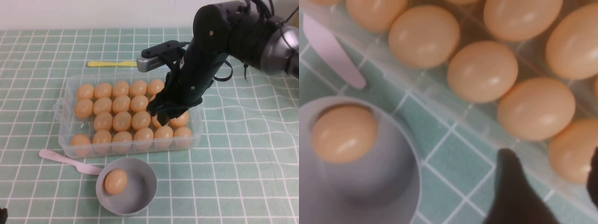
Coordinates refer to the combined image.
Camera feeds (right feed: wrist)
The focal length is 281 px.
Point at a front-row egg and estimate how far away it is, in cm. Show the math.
Pixel: (572, 149)
Edge pixels: (573, 121), (573, 182)
Size in the image = 182 - 121 = 61 px
Physical size ≈ 4.3 cm
Depth = focal length * physical size / size in the image = 281 * 4.3 / 61 = 19.8 cm
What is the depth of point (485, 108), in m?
0.235
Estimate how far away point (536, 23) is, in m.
0.183
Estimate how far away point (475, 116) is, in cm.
23.7
